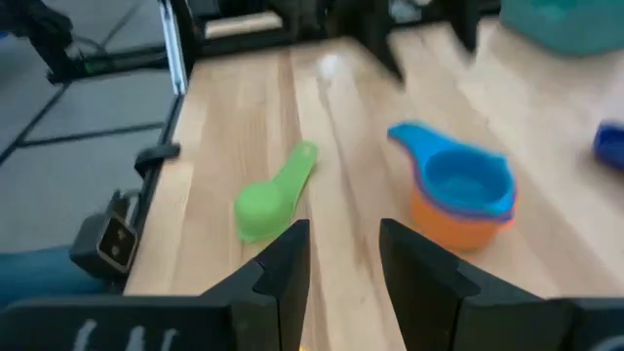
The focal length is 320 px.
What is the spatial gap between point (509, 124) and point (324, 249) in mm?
277

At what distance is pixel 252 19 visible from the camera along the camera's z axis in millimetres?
674

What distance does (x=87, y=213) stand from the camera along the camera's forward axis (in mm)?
1484

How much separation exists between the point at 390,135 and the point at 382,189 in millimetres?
58

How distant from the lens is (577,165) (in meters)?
0.326

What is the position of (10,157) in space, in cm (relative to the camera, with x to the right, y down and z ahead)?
(-181.5, -11.7, 186.5)

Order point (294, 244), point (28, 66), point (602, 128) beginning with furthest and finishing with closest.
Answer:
point (28, 66) > point (602, 128) > point (294, 244)

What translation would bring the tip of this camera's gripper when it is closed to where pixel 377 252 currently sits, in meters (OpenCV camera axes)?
(0.047, 0.049, 0.177)

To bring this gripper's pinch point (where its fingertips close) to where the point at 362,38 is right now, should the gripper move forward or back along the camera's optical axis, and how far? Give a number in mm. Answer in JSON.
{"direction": "forward", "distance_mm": 134}

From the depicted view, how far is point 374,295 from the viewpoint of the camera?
0.259 meters

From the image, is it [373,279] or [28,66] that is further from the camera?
[28,66]

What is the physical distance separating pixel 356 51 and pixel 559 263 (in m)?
0.432

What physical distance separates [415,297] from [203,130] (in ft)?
1.379

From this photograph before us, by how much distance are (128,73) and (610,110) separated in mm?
762

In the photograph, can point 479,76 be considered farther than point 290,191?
Yes

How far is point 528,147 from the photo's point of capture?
13.81 inches

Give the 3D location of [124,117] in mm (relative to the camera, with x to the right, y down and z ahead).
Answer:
(-1229, -386, 2027)

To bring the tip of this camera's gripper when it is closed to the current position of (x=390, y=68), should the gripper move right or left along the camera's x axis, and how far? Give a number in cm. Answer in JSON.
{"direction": "right", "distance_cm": 4.7}

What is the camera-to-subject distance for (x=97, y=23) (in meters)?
3.203

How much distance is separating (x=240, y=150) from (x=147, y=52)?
37.4 cm

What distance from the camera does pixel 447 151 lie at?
0.282 meters

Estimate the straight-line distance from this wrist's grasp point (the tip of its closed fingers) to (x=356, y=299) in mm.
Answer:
172

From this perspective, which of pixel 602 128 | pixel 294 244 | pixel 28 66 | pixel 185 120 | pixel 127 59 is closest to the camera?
pixel 294 244

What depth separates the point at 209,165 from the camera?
1.287 ft

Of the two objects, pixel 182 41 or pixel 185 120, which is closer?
pixel 185 120

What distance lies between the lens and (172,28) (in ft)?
1.700

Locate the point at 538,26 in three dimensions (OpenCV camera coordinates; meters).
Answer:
(0.345, -0.231, 0.479)
